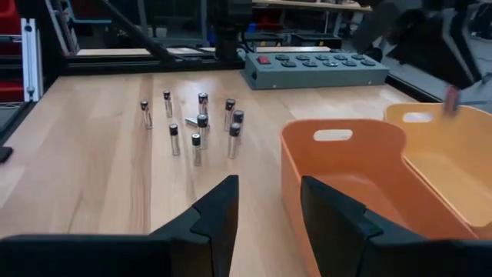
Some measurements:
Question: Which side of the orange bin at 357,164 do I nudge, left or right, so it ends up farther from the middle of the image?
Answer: Left

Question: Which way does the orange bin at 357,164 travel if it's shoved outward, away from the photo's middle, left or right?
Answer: Right

